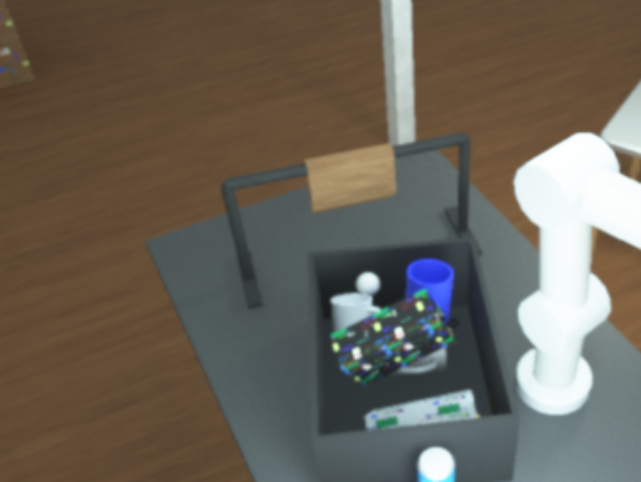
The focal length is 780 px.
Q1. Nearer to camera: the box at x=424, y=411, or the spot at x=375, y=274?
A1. The box at x=424, y=411.

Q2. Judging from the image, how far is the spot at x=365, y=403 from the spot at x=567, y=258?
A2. 0.45 m.

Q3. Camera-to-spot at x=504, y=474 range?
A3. 1.18 m.

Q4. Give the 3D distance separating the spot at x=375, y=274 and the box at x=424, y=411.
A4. 0.33 m.

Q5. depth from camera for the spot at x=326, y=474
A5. 1.15 m.

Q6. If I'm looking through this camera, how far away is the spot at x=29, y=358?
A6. 2.34 m.

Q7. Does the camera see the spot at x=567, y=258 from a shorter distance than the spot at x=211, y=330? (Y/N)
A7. Y.

